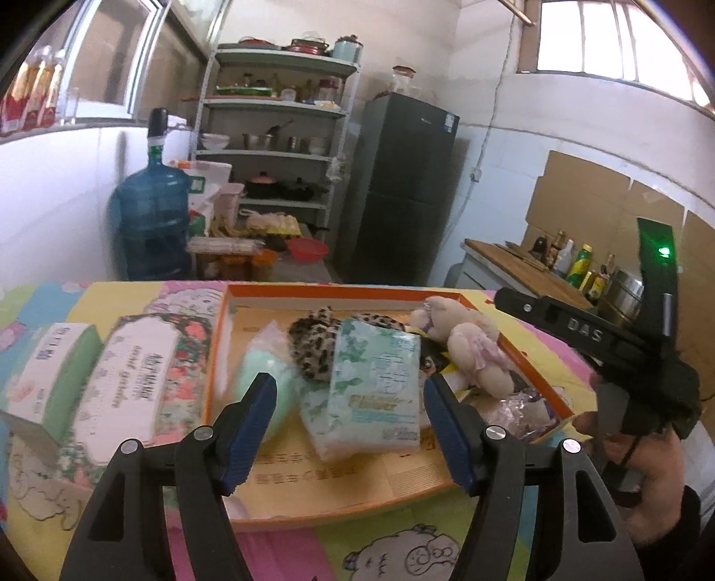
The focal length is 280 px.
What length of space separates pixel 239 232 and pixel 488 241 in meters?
1.514

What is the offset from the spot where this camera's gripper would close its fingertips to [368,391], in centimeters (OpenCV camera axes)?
(0.9, 1.2, 1.6)

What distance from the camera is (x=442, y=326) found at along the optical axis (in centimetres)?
22.6

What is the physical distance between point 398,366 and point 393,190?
1.792 metres

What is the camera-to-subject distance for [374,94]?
1.740 meters

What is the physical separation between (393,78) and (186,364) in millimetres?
2310

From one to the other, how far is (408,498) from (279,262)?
3.401 ft

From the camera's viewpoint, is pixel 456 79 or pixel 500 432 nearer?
pixel 500 432

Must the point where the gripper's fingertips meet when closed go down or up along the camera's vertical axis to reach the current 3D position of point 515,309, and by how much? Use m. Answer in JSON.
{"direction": "up", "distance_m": 0.032}

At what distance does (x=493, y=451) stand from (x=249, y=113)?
2236mm

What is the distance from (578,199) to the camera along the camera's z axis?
968 mm

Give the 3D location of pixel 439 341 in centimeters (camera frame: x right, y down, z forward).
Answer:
(7.6, 3.1, 23.4)

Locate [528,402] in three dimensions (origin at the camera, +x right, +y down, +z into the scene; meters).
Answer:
(0.151, 0.082, 0.192)

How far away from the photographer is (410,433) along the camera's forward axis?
5.51 inches

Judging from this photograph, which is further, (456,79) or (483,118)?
(456,79)

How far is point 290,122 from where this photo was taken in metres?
1.690

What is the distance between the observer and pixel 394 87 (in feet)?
5.188

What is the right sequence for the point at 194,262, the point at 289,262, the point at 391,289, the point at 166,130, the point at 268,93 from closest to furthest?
the point at 391,289, the point at 166,130, the point at 194,262, the point at 289,262, the point at 268,93

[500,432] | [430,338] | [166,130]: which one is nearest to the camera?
[500,432]

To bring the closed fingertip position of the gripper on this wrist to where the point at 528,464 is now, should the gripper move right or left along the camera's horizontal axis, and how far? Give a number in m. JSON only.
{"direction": "right", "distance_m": 0.054}

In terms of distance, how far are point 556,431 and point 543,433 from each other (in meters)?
0.021

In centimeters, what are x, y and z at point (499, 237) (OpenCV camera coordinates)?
(94.1, -44.1, 155.5)

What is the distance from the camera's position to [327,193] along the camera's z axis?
1.786 m

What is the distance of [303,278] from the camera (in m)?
0.996

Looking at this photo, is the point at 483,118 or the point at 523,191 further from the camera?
the point at 483,118

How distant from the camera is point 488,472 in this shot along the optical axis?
0.061 m

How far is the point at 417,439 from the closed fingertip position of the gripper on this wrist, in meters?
0.055
